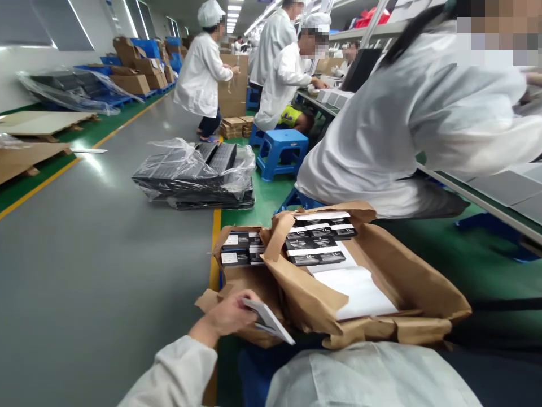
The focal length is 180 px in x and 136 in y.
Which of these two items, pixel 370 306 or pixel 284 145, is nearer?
pixel 370 306

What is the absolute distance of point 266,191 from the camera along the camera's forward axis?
151.1 cm

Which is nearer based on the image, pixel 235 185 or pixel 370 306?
pixel 370 306

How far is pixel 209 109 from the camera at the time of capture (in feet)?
5.50

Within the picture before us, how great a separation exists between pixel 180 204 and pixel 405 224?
211.0cm

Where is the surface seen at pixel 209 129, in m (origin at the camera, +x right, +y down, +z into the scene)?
(-0.688, -1.104, 1.863)

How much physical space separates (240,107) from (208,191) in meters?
2.41

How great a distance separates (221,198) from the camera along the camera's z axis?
3.348 feet

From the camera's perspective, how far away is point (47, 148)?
1.38 m

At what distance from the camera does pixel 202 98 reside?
1584mm

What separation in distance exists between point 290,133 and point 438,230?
165.1cm

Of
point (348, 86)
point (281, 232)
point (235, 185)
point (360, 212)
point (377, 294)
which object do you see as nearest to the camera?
point (281, 232)

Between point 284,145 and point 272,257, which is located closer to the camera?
point 272,257

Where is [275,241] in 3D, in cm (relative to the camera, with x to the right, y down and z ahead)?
(0.8, 12.8, 46.1)

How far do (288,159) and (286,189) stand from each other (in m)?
0.44

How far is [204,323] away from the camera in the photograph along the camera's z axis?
0.33 meters

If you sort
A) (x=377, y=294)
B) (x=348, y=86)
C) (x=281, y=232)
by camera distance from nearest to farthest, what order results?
(x=281, y=232) < (x=377, y=294) < (x=348, y=86)

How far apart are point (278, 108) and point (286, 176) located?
0.82 meters

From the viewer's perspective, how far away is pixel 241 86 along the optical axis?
2217 millimetres

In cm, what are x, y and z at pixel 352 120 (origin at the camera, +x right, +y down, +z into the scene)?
(24.2, -33.6, 57.6)

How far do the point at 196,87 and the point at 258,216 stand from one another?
1.67 m

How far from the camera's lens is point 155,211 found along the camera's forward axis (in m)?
1.07

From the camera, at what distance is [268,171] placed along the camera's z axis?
154.2cm
